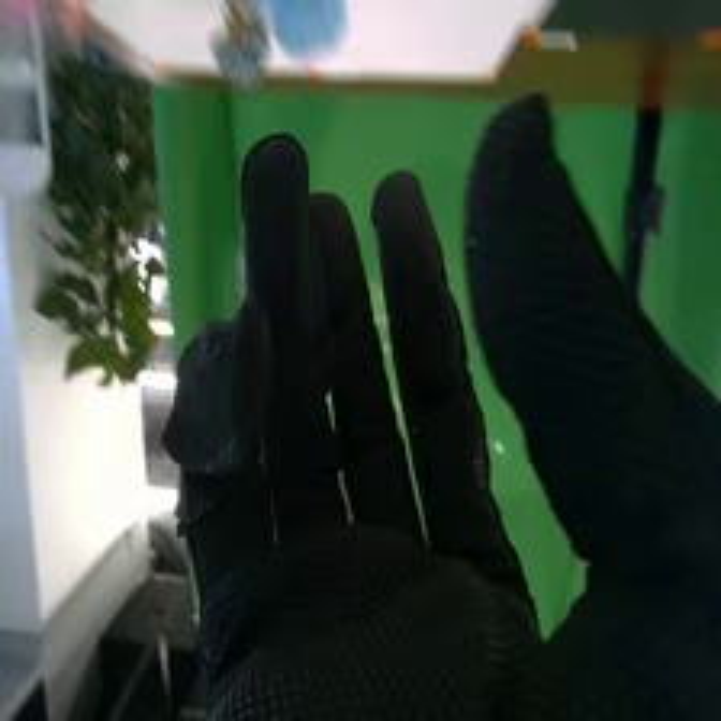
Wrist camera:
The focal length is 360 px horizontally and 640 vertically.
Measure how much further back point (x=27, y=477) is relative to the greyish flower near (x=243, y=46). (in meters) -> 2.11
please estimate depth for point (x=30, y=262)
(in meters) -> 2.33
Work out which of point (x=523, y=43) and point (x=27, y=243) is closer to the camera. -> point (x=523, y=43)
1m: is point (x=46, y=587) farther than that from the camera? -> yes
Depth reading at point (x=56, y=210), in meters? -> 2.39
Can you measure point (x=27, y=477) to point (x=37, y=346), in meters? -> 0.48
Estimate how far point (x=46, y=587) lies from the greyish flower near (x=243, y=46) in the physical scene. (in meters) -> 3.21
What's the camera's distance to point (x=37, y=346), in meters? -> 2.38
